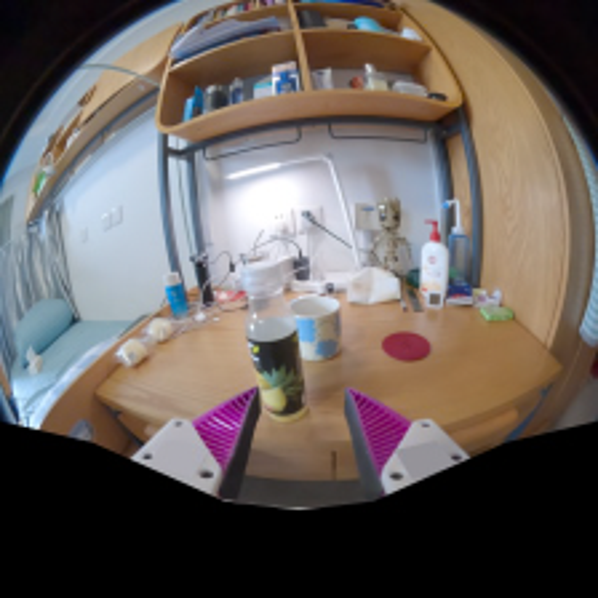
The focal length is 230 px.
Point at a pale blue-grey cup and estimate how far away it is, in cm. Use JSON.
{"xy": [319, 327], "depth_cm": 33.1}
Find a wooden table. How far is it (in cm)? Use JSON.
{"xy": [161, 388], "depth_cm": 31.2}
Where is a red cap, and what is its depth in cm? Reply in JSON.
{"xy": [433, 236], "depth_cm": 47.0}
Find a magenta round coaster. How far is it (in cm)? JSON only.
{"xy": [407, 345], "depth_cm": 35.8}
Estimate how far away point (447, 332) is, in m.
0.37
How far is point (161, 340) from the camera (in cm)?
45.1
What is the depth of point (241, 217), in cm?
73.4
